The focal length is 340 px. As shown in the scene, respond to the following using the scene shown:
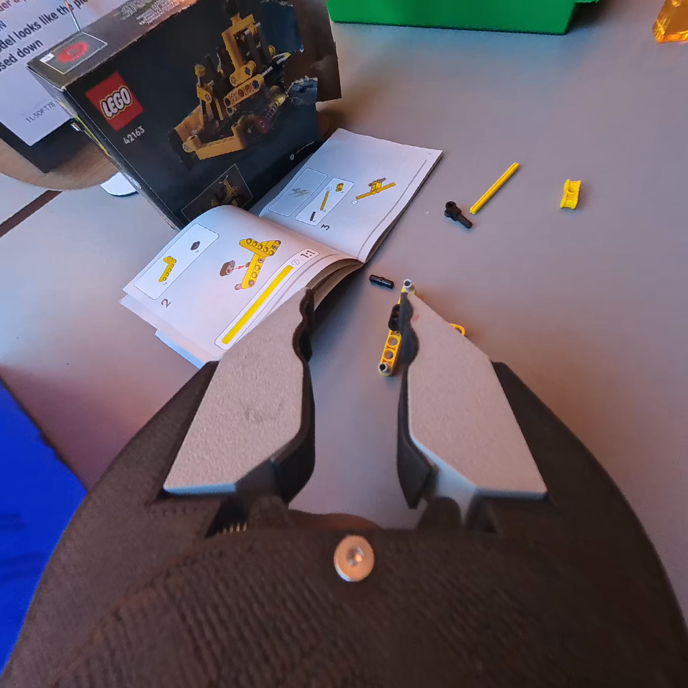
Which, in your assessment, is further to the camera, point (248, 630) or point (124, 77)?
point (124, 77)

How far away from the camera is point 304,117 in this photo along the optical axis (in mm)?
256

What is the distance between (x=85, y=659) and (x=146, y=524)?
18 mm

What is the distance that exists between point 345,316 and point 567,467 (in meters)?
0.161

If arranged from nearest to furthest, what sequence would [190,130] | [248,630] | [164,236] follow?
[248,630]
[190,130]
[164,236]

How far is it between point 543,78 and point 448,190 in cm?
15.2

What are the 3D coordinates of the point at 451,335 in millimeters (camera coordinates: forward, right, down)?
(103, 34, -3)

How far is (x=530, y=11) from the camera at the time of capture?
282 mm

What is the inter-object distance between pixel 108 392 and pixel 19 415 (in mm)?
51

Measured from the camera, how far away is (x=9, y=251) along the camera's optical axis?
0.314m

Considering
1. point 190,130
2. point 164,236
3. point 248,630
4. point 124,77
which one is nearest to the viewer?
point 248,630

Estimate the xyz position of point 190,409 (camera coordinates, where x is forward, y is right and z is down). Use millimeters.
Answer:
(81, -36, 15)

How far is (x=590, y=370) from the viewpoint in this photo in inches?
6.70

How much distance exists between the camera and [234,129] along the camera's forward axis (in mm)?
225

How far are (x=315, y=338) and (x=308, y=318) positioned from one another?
9.5cm

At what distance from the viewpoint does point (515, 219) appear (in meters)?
0.217

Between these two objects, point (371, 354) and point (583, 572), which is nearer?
point (583, 572)

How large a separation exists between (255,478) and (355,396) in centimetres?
12.7

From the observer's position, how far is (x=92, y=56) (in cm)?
16.1

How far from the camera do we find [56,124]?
8.42 inches

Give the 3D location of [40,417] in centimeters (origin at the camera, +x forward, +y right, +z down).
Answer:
(23.1, -19.6, 4.6)

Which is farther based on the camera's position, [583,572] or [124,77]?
[124,77]

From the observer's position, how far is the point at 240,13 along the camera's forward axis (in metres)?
0.186
